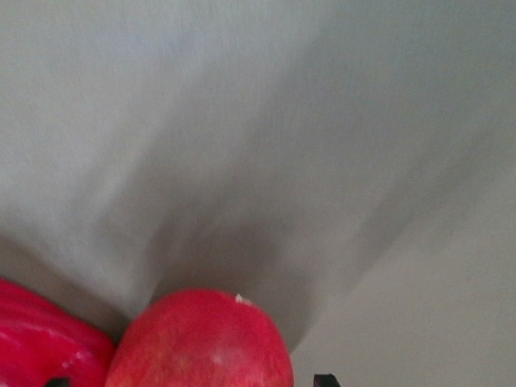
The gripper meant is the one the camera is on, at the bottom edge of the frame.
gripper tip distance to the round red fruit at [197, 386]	3.3 centimeters
